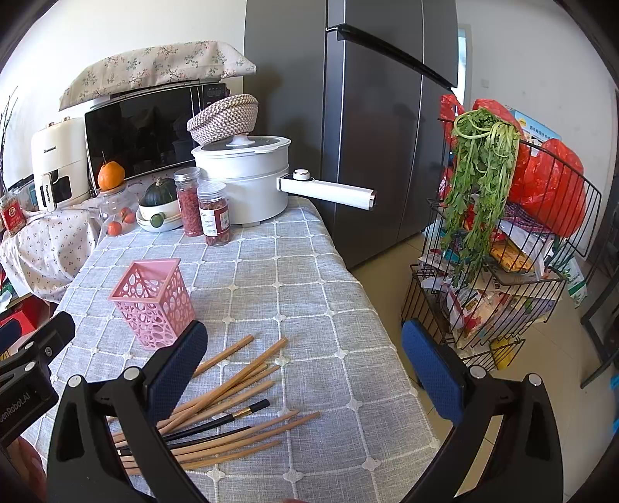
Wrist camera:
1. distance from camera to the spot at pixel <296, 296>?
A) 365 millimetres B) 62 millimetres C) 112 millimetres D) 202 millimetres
A)
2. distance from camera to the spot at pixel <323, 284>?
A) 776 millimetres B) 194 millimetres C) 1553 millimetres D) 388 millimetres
D)
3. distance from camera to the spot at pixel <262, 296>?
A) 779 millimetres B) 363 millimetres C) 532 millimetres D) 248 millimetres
B)
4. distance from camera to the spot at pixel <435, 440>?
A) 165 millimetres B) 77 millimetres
A)
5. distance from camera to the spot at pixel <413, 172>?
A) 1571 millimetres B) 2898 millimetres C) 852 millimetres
C)
